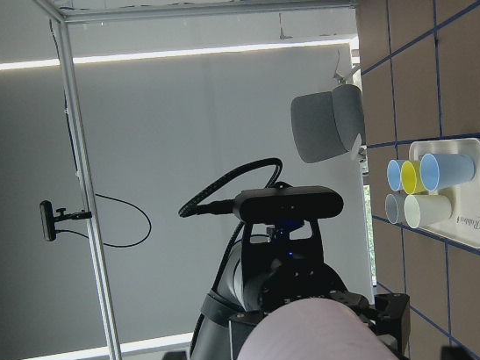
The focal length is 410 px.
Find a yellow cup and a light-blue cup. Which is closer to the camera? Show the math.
Yellow cup: at (412, 184), depth ≈ 92.6 cm
Light-blue cup: at (441, 170), depth ≈ 79.5 cm
Depths: 79.5 < 92.6
Closer: light-blue cup
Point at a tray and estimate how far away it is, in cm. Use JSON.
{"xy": [467, 227], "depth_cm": 86.3}
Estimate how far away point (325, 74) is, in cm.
208.3
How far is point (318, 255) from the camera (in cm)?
31.1
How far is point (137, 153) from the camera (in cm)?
207.3
